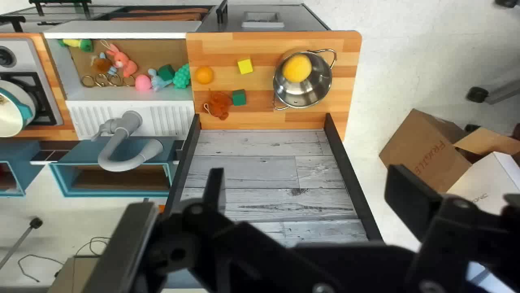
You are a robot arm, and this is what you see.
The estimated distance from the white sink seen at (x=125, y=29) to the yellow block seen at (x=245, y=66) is 0.30 m.
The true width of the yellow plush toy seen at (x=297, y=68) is 0.07 m.
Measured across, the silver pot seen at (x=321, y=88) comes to 0.13 m.
